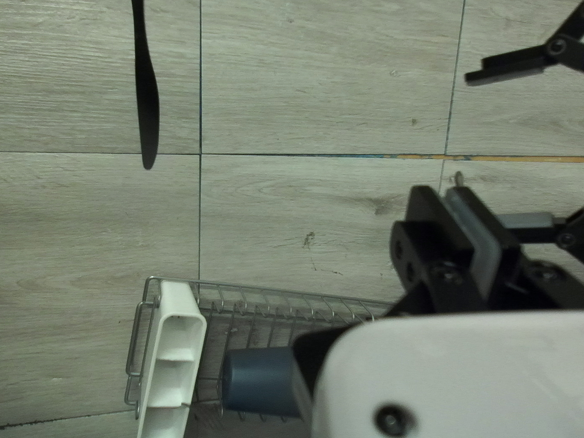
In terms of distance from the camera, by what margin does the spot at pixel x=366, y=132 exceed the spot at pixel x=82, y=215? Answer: 7.8 centimetres
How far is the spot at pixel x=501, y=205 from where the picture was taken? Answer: 60.9 centimetres
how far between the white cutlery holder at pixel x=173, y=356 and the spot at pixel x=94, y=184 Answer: 19.2 centimetres
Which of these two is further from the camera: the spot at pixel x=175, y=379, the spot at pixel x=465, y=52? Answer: the spot at pixel x=465, y=52
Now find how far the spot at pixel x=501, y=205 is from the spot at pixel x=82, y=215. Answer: 52.7 centimetres
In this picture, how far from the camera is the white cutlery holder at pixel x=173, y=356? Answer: 41.2 centimetres
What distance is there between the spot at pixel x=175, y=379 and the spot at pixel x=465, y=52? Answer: 49.4 centimetres
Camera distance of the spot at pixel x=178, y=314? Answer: 39.7 centimetres
